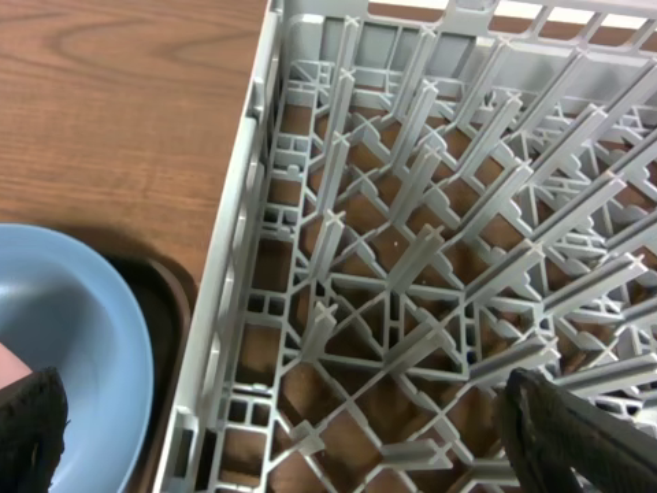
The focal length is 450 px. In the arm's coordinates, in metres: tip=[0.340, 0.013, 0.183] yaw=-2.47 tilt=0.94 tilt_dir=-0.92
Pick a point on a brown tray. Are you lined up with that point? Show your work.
Brown tray: at (160, 289)
Where the gripper would land if lowered straight down: (268, 461)
Offset right in the picture ~ -0.073 m
Offset up in the picture ~ 0.104 m
Picture right, in the arm's axes = (cos(yaw), sin(yaw)) = (cos(-2.47), sin(-2.47)) = (-0.783, -0.622)
Picture up, in the arm's axes = (-sin(yaw), cos(yaw)) = (0.622, -0.783)
Move = offset right * picture right + offset up * picture up = -0.073 * (-0.783, -0.622) + 0.104 * (0.622, -0.783) = (0.122, -0.036) m
New position = tip + move = (0.340, 0.013) + (0.122, -0.036) = (0.462, -0.023) m
Length of the move = sqrt(0.122**2 + (-0.036)**2) = 0.127 m
Lined up (within 0.02 m)? 0.127 >= 0.02, so no
